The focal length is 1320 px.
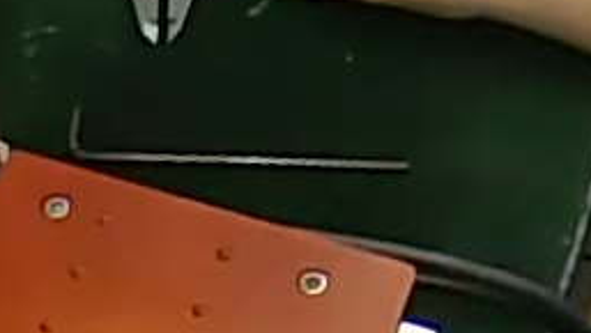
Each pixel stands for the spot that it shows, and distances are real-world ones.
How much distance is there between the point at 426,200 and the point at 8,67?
202 mm

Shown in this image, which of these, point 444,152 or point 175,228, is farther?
point 444,152

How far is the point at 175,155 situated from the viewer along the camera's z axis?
1.822ft

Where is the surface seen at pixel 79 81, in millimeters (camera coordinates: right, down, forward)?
(-97, -38, 591)

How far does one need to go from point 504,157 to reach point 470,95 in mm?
31

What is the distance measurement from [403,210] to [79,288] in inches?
7.52

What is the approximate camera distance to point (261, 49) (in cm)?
59.8

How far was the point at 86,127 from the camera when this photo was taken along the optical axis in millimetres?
568

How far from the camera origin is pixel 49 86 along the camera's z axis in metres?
0.589

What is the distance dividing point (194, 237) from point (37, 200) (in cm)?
5.2

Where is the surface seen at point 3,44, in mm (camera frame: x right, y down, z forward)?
(-136, -57, 610)

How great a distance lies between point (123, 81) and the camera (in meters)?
0.589

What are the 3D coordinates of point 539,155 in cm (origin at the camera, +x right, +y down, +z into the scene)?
(10.1, -0.5, 55.1)

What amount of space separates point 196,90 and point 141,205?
17.4 cm

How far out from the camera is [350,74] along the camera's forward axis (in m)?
0.580

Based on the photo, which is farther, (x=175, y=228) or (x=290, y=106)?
(x=290, y=106)

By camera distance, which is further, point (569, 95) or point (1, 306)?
point (569, 95)

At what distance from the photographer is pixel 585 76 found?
564mm

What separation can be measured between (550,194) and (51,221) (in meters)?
0.226

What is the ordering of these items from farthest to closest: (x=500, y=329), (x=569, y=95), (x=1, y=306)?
(x=569, y=95)
(x=500, y=329)
(x=1, y=306)

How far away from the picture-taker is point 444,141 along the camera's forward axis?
557 millimetres

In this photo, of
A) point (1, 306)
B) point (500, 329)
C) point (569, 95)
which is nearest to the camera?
point (1, 306)

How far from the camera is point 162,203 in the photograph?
0.412 m
